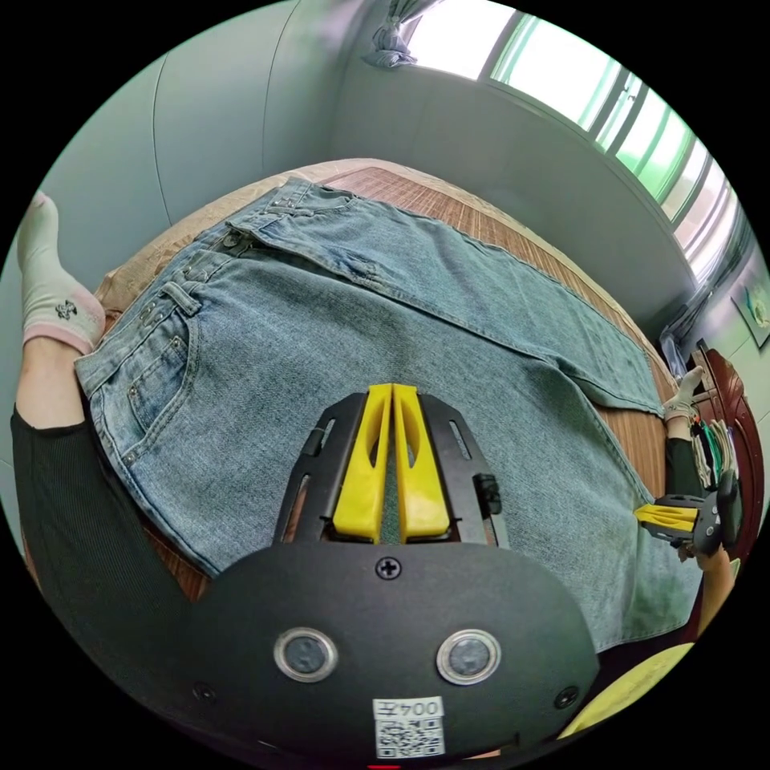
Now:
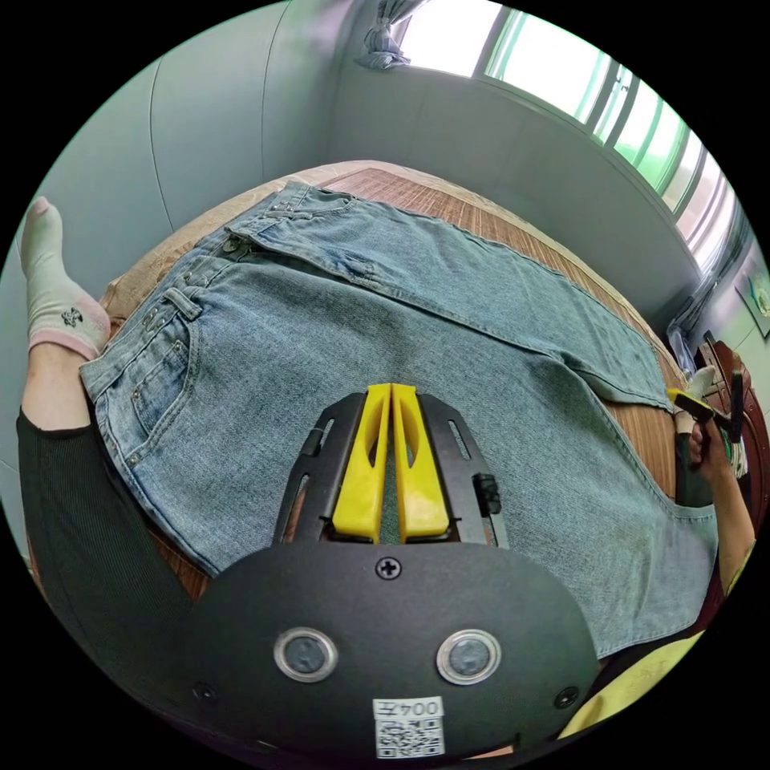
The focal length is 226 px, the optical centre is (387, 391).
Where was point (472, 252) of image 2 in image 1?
[471, 255]
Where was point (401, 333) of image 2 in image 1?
[402, 334]
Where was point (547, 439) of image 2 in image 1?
[541, 441]
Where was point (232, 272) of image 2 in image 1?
[232, 267]
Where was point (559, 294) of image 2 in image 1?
[555, 299]
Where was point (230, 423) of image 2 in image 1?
[231, 422]
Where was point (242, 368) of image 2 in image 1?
[243, 366]
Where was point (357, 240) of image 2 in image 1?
[358, 239]
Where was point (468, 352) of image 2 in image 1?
[466, 355]
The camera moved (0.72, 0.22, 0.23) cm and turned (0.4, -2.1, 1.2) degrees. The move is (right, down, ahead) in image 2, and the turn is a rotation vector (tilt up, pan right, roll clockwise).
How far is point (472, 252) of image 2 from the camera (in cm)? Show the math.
Same point in image 1: (471, 255)
Lens distortion: too large to triangulate
Depth ≈ 32.1 cm
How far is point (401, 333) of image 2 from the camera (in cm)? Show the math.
Same point in image 1: (402, 334)
Lens distortion: small
With the camera's turn undone = (402, 334) rotated by (-0.4, 2.1, -1.2) degrees = (409, 335)
Shift in x = 409 − 401 = 8 px, too small to triangulate
Depth ≈ 19.5 cm
